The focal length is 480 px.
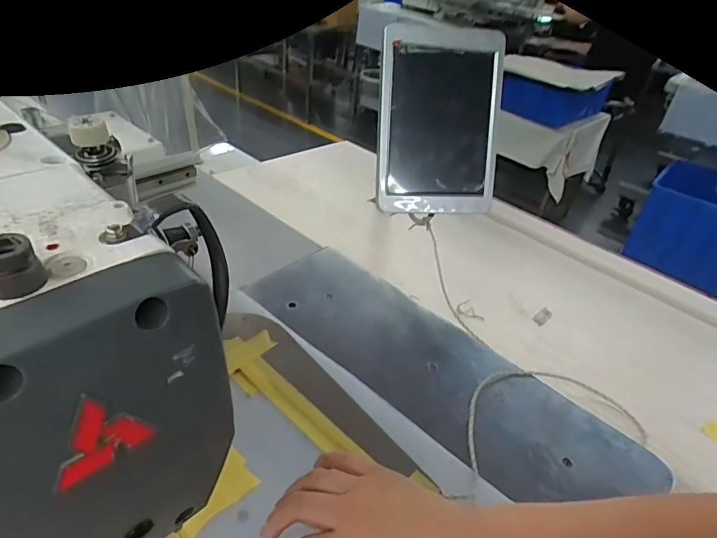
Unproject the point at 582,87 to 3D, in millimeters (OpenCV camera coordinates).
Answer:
(742, -603, 1596)

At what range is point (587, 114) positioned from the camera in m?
1.716

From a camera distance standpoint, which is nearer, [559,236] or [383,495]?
[383,495]

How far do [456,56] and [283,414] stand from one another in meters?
0.428

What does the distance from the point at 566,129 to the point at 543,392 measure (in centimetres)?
160.7

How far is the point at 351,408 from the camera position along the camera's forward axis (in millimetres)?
445

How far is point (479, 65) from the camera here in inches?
21.58

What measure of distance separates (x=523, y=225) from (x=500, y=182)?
1358 mm

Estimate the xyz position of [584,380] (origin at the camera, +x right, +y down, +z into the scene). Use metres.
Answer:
(0.240, 0.119, 0.511)

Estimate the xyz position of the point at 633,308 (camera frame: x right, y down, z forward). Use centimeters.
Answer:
(37.0, 5.3, 64.7)

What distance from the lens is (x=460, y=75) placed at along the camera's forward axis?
552 millimetres

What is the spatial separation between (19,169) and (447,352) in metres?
0.403

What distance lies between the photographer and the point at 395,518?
0.298 metres

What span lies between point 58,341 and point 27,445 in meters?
0.036

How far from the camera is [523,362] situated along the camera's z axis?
1.729 ft

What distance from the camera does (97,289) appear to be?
170 mm

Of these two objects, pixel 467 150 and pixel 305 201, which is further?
pixel 305 201

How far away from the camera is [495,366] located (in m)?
0.497

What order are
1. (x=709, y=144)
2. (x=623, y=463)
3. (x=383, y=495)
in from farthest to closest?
(x=709, y=144)
(x=623, y=463)
(x=383, y=495)

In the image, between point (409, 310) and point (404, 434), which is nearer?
point (404, 434)

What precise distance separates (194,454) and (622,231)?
2645mm

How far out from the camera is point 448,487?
0.392 metres

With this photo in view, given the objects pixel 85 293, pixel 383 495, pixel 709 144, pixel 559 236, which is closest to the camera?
pixel 85 293
